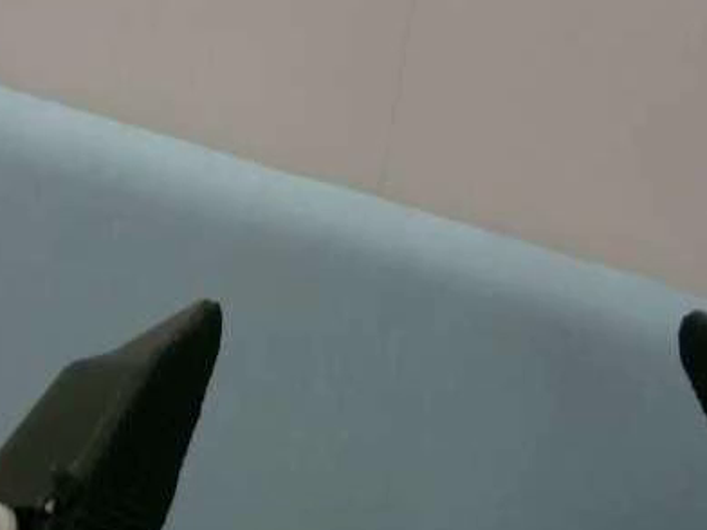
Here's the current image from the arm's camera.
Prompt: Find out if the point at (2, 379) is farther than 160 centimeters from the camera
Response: nope

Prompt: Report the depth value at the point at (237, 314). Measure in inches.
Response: 25.3 inches

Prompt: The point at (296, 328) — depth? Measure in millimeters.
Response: 630 millimeters

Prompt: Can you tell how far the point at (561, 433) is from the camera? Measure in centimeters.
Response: 65.8 centimeters

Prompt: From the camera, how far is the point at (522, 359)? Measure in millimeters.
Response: 650 millimeters

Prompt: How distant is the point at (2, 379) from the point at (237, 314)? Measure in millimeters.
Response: 270 millimeters

